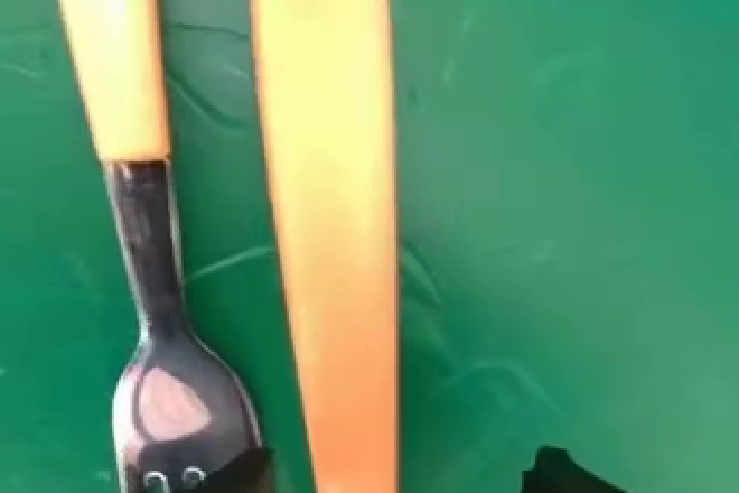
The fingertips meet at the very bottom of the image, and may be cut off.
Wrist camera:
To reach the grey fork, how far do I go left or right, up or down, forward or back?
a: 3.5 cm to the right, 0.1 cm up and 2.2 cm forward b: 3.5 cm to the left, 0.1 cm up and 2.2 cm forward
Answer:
b
